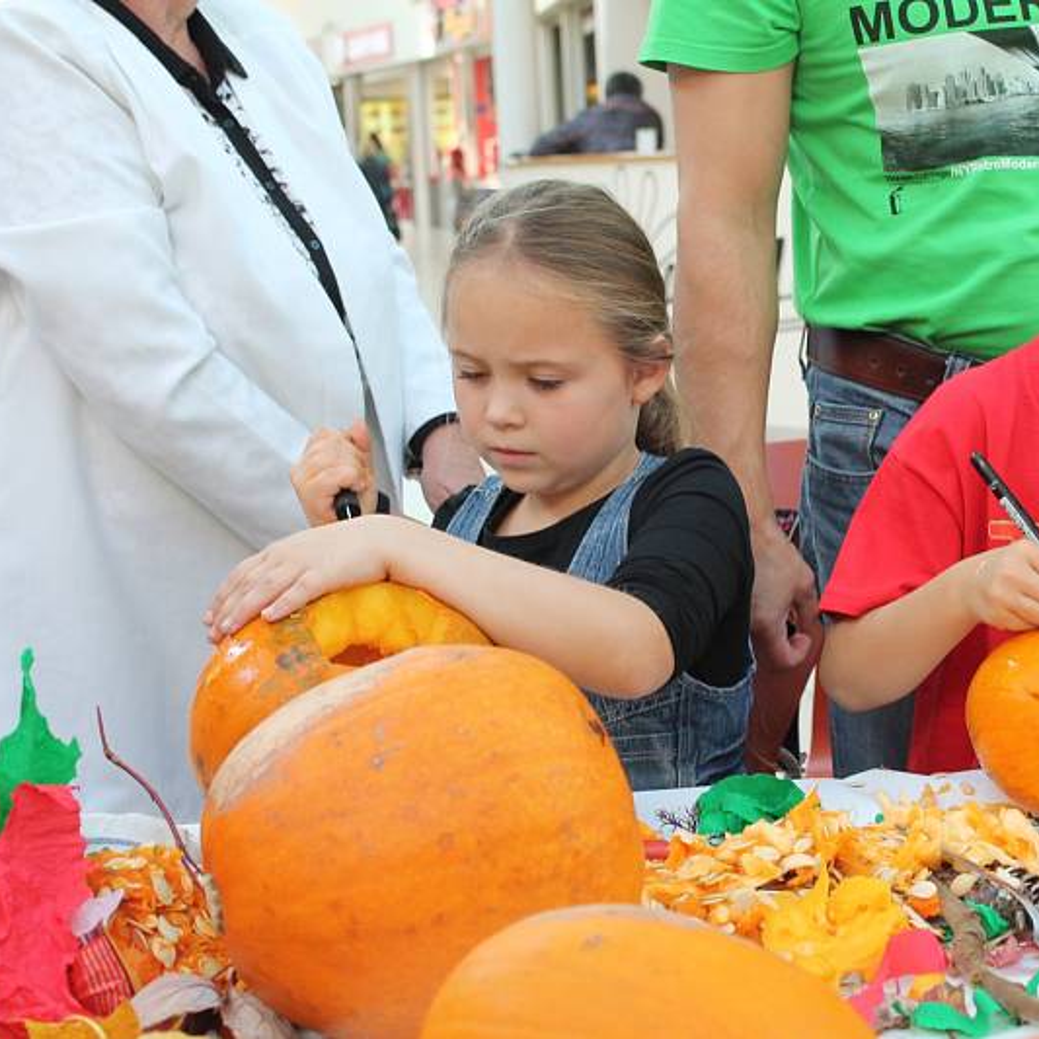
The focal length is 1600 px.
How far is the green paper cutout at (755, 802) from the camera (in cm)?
135.8
